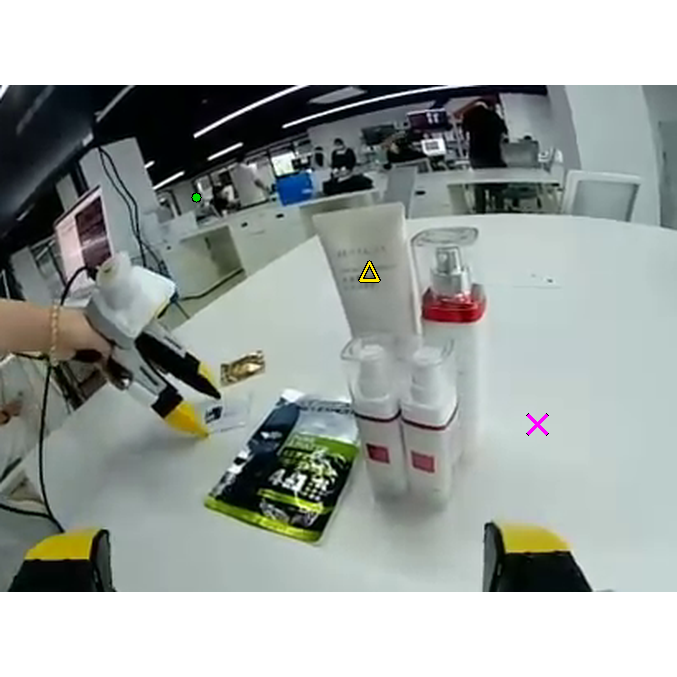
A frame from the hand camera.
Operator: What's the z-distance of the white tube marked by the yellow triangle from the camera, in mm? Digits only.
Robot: 218
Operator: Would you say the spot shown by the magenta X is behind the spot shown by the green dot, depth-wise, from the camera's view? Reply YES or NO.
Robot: NO
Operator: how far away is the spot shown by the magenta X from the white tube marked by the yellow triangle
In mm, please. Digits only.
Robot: 192
